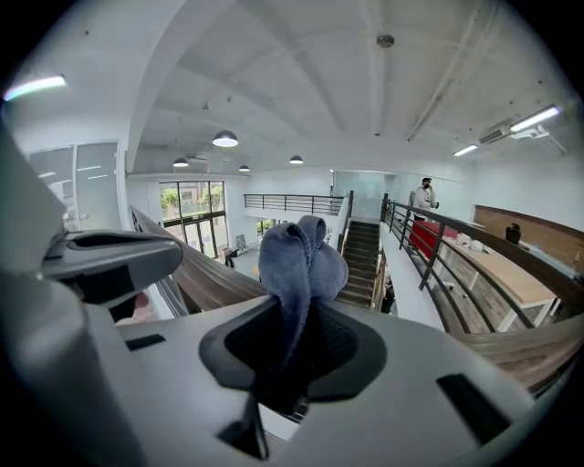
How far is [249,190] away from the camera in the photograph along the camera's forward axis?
841.1 cm

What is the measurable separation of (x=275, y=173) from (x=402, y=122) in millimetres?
6255

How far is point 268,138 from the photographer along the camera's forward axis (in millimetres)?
5261

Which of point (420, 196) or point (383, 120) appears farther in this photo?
point (383, 120)

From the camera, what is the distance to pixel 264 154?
681.1 cm

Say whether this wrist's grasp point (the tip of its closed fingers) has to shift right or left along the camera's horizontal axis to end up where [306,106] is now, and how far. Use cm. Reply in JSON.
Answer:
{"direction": "right", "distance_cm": 40.6}

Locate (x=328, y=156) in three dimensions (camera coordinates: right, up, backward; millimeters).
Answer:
(1588, 3328, -5671)

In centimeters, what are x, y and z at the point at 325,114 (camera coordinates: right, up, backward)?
(106.4, 378.5, -366.1)

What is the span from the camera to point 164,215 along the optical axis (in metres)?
5.137

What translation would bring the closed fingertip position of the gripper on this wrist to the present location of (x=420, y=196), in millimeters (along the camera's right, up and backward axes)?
(2890, 821, -2314)

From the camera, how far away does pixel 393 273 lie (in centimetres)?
230.8

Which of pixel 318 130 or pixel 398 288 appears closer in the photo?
pixel 398 288

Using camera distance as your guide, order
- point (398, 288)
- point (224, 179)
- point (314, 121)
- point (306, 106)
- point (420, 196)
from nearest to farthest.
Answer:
point (398, 288) → point (420, 196) → point (306, 106) → point (314, 121) → point (224, 179)

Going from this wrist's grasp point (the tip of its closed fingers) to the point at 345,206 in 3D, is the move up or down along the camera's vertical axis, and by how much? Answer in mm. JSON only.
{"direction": "up", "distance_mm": 908}

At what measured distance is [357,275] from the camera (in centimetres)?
413.6

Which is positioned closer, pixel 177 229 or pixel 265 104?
pixel 265 104

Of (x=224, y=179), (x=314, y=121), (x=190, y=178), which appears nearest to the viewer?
(x=314, y=121)

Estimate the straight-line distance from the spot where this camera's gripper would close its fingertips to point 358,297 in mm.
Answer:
4532

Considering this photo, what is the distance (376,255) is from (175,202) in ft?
29.425

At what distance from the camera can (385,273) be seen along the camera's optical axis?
11.482 ft

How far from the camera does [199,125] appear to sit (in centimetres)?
335.5

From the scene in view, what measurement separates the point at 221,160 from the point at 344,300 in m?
7.008

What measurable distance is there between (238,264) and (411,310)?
7750 mm

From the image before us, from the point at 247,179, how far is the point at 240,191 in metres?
0.964

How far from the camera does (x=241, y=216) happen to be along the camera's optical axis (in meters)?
8.693

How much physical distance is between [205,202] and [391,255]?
8.386 meters

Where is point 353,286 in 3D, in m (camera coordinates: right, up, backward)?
(1.906, -1.768, -3.943)
